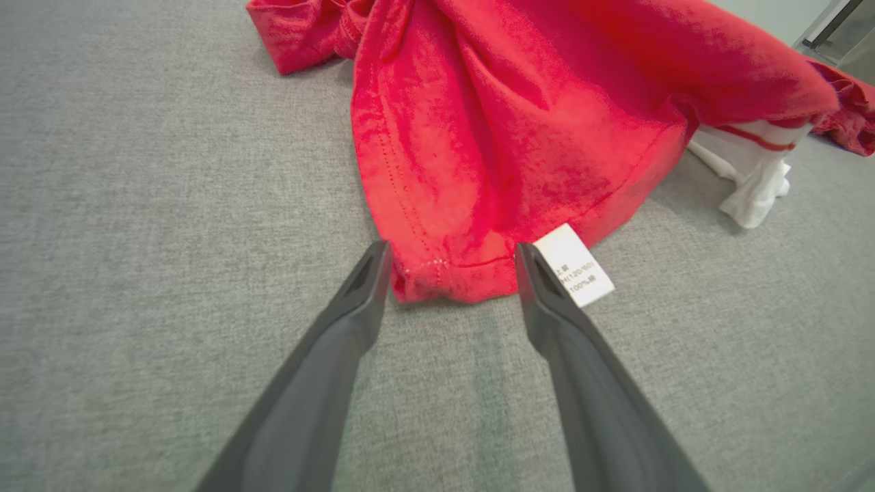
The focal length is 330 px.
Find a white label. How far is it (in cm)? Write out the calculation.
Pixel: (573, 264)
Edges: (550, 232), (598, 299)
Apparent size = √((598 − 550)² + (299 − 232)²) = 82 px
Actual size ≈ 3.1 cm
Distance from the camera = focal length × actual size / apparent size = 330 × 3.1 / 82 = 12.5 cm
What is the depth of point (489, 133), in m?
0.149
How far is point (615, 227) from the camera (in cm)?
15.5
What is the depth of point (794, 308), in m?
0.171
